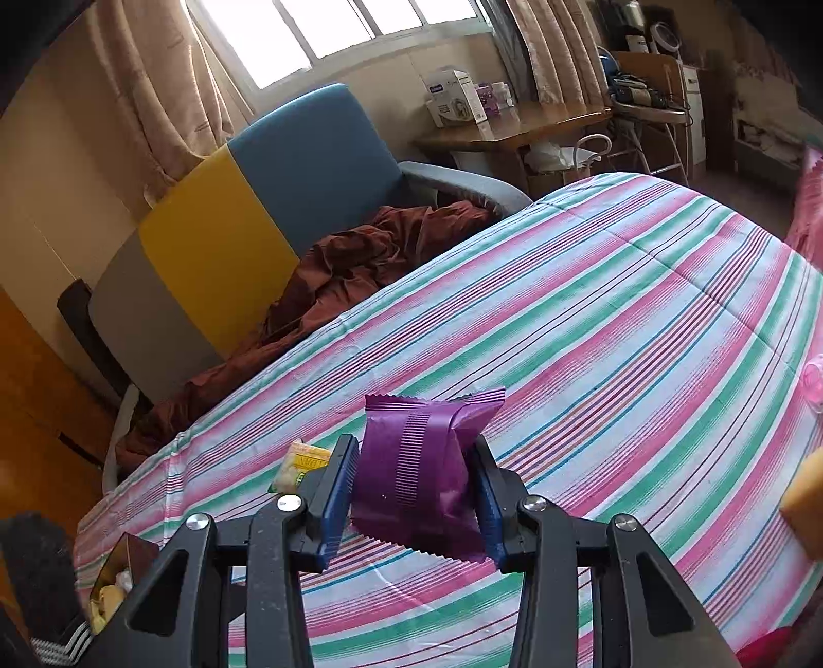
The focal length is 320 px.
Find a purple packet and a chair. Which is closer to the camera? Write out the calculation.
Purple packet: at (422, 463), depth ≈ 8.9 cm
Chair: at (309, 149), depth ≈ 67.3 cm
Depths: 8.9 < 67.3
Answer: purple packet
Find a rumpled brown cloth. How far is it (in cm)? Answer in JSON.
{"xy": [350, 267], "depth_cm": 53.3}
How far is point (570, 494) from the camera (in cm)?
17.1
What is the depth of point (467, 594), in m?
0.155
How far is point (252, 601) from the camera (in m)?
0.041
